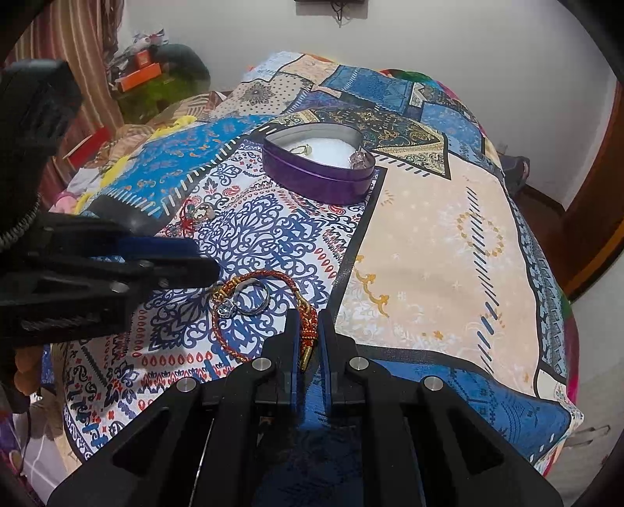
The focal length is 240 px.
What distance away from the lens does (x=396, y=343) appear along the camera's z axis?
102 millimetres

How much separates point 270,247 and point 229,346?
6.9cm

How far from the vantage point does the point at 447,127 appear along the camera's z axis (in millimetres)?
498

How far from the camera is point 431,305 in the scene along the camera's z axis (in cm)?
12.2

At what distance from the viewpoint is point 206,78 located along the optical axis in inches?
51.01

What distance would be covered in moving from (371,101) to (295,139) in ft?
1.59

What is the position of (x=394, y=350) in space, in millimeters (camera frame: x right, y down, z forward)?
(42, 42, 99)

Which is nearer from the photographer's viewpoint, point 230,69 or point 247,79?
point 247,79

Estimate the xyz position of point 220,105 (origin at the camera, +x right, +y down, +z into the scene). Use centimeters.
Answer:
(-23.6, -43.8, 56.0)

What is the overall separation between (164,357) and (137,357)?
0.02m

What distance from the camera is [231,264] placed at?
0.502 feet

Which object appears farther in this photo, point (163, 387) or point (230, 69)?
point (230, 69)

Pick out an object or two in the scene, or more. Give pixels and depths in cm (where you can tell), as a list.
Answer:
- bed [429, 241]: 16.6 cm
- bracelet [265, 312]
- purple tin [316, 175]: 17.7 cm

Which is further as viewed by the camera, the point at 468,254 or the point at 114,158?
the point at 114,158

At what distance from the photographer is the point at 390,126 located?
0.28 m

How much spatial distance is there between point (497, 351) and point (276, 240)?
0.16 meters

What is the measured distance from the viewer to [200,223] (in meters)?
0.20

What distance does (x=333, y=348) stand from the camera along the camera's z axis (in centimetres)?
8.7
